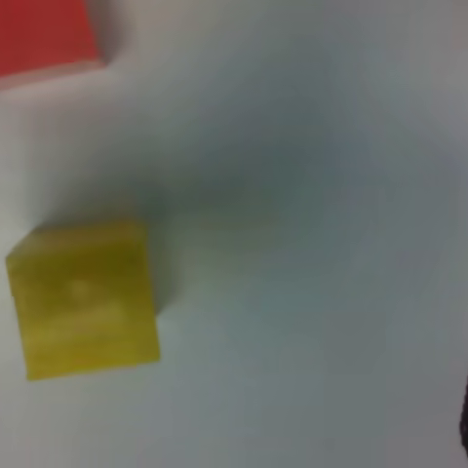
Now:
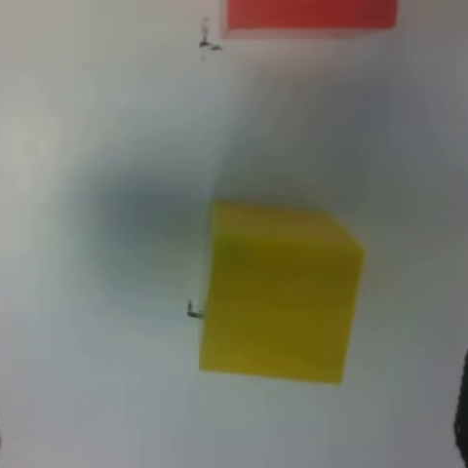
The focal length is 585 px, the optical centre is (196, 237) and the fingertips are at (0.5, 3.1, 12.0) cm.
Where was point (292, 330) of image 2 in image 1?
[101, 325]
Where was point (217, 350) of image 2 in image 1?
[41, 360]
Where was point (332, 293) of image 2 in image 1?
[127, 285]
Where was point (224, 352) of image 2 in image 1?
[47, 360]
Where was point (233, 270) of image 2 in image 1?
[35, 288]
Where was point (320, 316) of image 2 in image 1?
[122, 307]
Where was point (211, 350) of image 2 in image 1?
[34, 362]
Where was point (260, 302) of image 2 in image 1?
[66, 310]
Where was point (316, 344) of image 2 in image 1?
[126, 332]
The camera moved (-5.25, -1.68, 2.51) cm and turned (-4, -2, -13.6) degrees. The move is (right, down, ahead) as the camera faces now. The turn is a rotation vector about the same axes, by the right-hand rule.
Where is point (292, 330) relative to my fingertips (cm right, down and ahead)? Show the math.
In image 1: (101, 325)
Lens distortion: small
Without the rotation = (101, 325) rotated by (4, 2, 13.6) degrees = (109, 262)
Disparity in x = 109 - 292 = -183 px
Pixels from centre = 109 - 196 = -87 px
Depth = (focal length * move right - pixels from centre * move ahead) / disparity = (585 * (-5.25) - (-87) * 2.51) / (-183) = (-3071.25 - (-218.37)) / (-183) = -2852.88 / (-183) = 15.6 cm
Right of the camera = (x - centre x) * depth / focal length = (292 - 196) * 15.6 / 585 = 2.6 cm
Down from the camera = (y - centre y) * depth / focal length = (330 - 237) * 15.6 / 585 = 2.5 cm
Offset = (right, down, depth) - fingertips = (2.6, 2.5, 15.6) - (0.5, 3.1, 12.0) = (2.1, -0.6, 3.6) cm
Between the fingers? no
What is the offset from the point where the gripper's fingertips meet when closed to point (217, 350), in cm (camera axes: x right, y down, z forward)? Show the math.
In image 1: (41, 360)
Lens distortion: small
Without the rotation = (41, 360) rotated by (4, 2, 13.6) degrees = (45, 281)
Disparity in x = 45 - 217 = -172 px
Pixels from centre = 45 - 196 = -151 px
Depth = (focal length * move right - pixels from centre * move ahead) / disparity = (585 * (-5.25) - (-151) * 2.51) / (-172) = (-3071.25 - (-379.01)) / (-172) = -2692.24 / (-172) = 15.7 cm
Right of the camera = (x - centre x) * depth / focal length = (217 - 196) * 15.7 / 585 = 0.6 cm
Down from the camera = (y - centre y) * depth / focal length = (350 - 237) * 15.7 / 585 = 3.0 cm
Offset = (right, down, depth) - fingertips = (0.6, 3.0, 15.7) - (0.5, 3.1, 12.0) = (0.1, -0.1, 3.7) cm
Between the fingers? no
